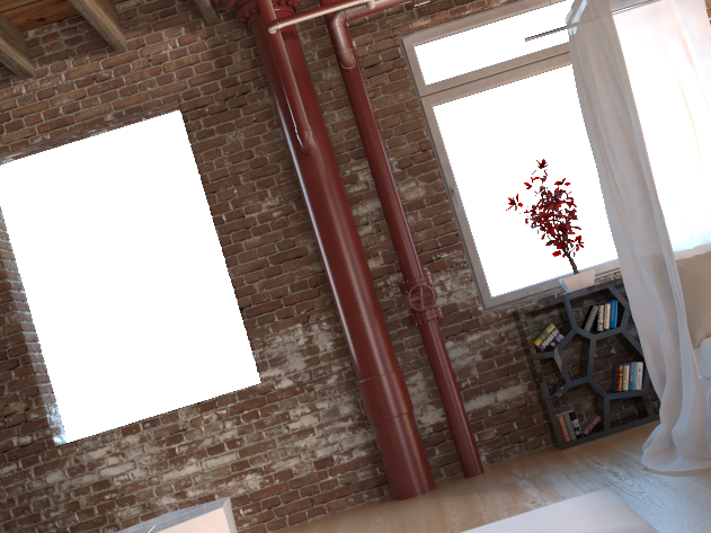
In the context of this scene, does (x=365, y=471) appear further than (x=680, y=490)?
Yes

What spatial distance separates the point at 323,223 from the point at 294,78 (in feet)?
2.85

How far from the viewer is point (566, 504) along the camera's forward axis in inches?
162

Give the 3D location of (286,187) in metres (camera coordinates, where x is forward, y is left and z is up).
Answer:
(6.12, 0.42, 0.48)

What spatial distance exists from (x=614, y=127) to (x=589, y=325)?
1.64 meters

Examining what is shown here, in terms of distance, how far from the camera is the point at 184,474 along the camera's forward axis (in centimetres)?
602

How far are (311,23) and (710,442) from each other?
11.5 ft

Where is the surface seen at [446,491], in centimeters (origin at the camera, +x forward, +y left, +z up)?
(545, -51, -125)

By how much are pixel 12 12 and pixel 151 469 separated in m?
2.82

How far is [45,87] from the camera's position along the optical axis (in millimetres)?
6247

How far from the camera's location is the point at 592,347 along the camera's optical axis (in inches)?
222

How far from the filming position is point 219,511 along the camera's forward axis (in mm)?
3613

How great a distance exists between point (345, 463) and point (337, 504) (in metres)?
0.25

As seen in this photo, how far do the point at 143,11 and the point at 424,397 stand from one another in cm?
293

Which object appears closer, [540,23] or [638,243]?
[638,243]

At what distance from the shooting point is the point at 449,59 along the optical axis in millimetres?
6207

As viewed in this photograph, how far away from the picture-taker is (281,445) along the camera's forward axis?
19.7ft

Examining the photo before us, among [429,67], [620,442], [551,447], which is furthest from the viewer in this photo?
[429,67]

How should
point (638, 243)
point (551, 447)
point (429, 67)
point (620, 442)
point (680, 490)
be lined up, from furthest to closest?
point (429, 67), point (551, 447), point (620, 442), point (638, 243), point (680, 490)

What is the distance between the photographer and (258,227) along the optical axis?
6108 millimetres

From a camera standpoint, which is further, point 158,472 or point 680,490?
point 158,472

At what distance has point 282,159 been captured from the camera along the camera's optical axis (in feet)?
20.1

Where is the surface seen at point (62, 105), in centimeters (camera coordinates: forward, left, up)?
(623, 179, 99)
